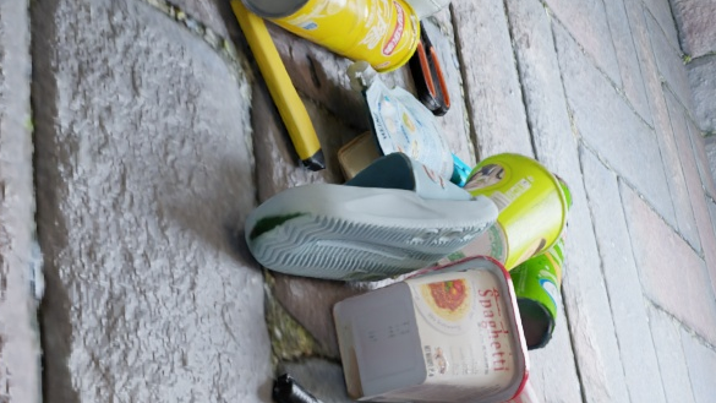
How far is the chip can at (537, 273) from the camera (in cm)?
119.9
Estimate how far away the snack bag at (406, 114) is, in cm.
97.5
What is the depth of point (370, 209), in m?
0.790
